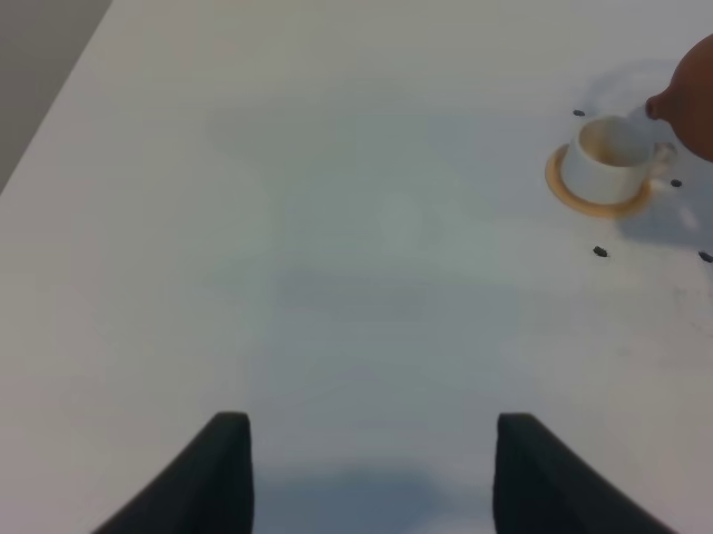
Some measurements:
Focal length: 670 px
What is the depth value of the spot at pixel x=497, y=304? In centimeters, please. 39.5 cm.
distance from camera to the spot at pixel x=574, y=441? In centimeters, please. 34.1 cm.
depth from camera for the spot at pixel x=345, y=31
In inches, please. 22.5 in.
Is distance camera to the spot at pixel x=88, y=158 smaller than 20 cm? Nope.
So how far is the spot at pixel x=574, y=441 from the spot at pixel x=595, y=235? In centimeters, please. 14.5 cm.
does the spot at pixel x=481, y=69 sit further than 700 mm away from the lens Nope.
